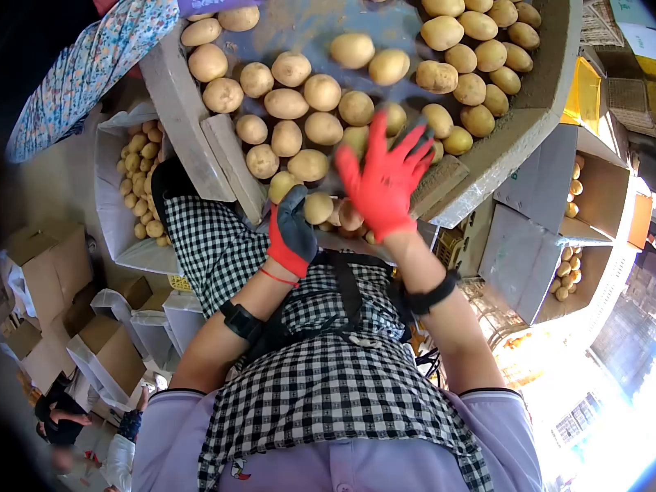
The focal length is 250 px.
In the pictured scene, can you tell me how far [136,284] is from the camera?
1.307m

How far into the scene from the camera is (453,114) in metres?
0.321

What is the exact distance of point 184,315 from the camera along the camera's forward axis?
1.086 m

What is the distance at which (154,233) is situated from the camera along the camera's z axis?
2.218 ft

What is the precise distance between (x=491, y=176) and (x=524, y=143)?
0.248 ft

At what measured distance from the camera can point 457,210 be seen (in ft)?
1.048

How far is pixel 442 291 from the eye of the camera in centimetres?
30.4

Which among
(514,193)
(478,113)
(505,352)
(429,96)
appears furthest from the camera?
(505,352)

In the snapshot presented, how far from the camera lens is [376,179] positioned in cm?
30.9

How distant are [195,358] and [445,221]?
1.281 ft

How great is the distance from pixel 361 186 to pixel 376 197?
0.079 ft

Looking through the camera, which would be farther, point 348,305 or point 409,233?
point 348,305

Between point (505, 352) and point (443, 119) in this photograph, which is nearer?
point (443, 119)

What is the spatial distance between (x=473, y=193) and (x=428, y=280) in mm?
138

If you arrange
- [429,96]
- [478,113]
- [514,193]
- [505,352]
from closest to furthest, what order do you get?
1. [478,113]
2. [429,96]
3. [514,193]
4. [505,352]

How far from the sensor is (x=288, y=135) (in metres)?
0.316

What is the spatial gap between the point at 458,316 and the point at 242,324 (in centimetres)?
29.0

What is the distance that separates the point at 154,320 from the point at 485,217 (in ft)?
5.398

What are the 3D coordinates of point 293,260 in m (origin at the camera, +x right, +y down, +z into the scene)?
(-0.048, 0.021, 0.351)

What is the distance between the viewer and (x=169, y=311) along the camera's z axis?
1.063m

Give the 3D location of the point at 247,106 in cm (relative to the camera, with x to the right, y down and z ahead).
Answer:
(-12.6, -21.2, 32.7)

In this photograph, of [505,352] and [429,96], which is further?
[505,352]

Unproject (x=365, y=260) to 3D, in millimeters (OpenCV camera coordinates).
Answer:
(81, 31, 541)
